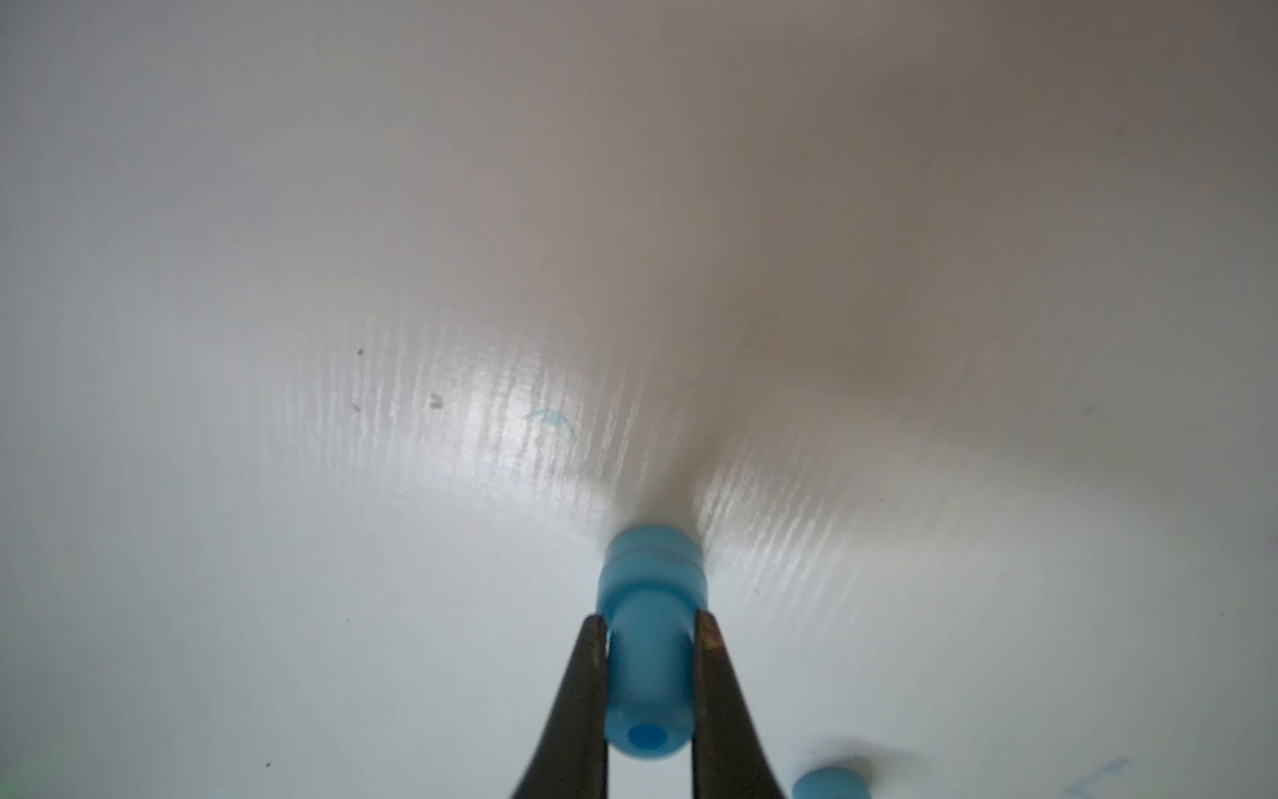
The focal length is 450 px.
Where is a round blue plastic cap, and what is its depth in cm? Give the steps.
Pixel: (654, 575)
Edge pixels: (640, 758), (658, 524)
Size in pixels = sqrt((658 - 640)^2 + (758 - 524)^2) = 235 px
Real size: about 4.6 cm
Distance from the camera = focal length * real size / size in pixels = 450 * 4.6 / 235 = 8.8 cm
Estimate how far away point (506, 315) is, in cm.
8.7
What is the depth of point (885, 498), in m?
0.105
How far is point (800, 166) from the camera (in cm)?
7.9
